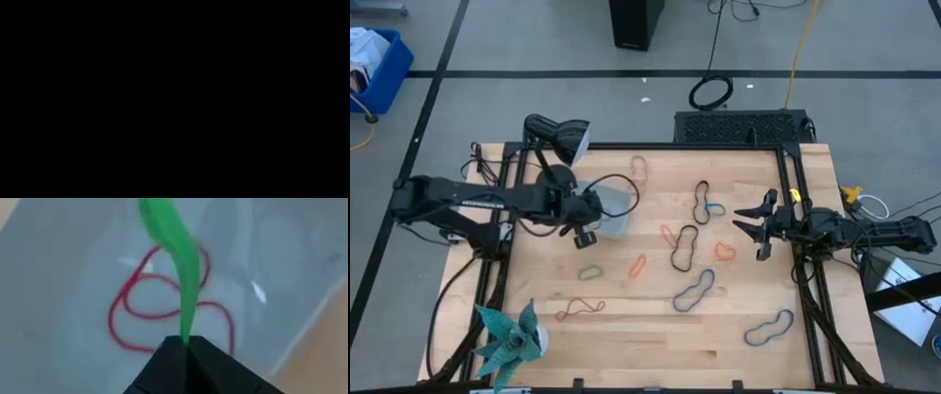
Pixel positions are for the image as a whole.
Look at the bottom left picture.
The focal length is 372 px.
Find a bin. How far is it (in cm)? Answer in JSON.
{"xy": [8, 337], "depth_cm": 21.7}
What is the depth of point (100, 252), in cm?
24.0
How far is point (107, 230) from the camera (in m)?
0.24
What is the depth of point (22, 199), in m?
0.17
